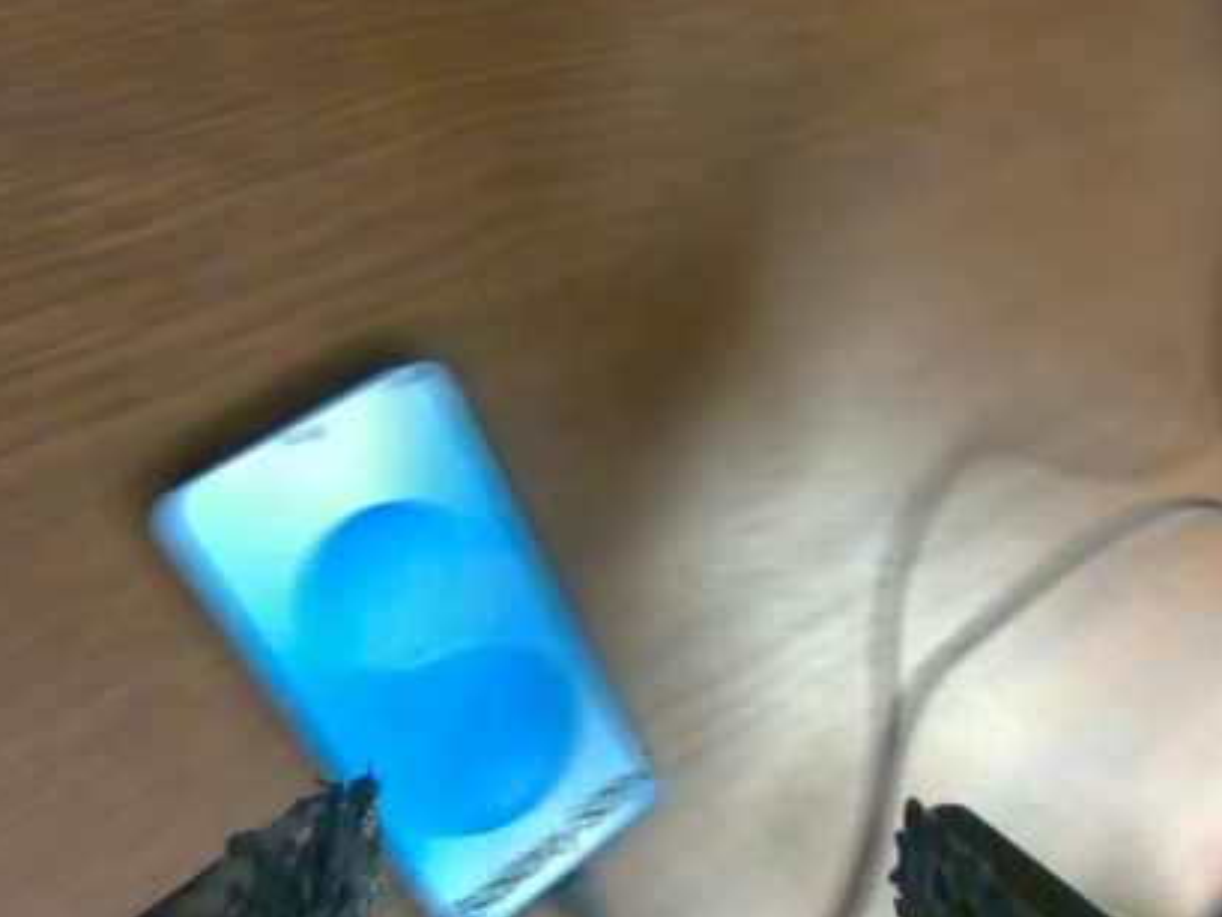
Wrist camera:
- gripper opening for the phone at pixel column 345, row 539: 7.7 cm.
